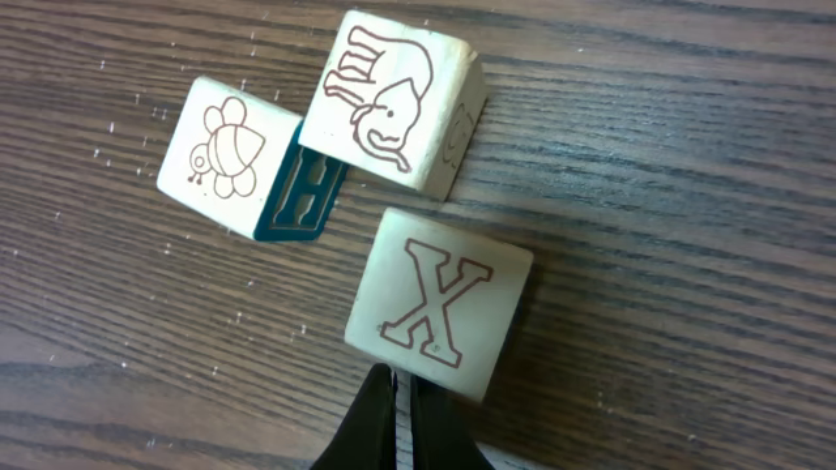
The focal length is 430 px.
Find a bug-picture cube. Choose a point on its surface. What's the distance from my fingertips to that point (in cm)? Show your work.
Where the fingertips would meet: at (413, 388), depth ≈ 9.5 cm
Bug-picture cube: at (256, 182), depth ≈ 9.3 cm
Ahead = object depth − fingertip depth = 9.3 − 9.5 = -0.2 cm
Right of the fingertips ≈ -3.4 cm
Down from the fingertips ≈ -4.6 cm
Straight-line distance = √(ahead² + right² + down²) = √((-0.2)² + (-3.4)² + (-4.6)²) = 5.7 cm
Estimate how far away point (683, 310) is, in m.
0.10
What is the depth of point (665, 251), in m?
0.10
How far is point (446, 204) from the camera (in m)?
0.11
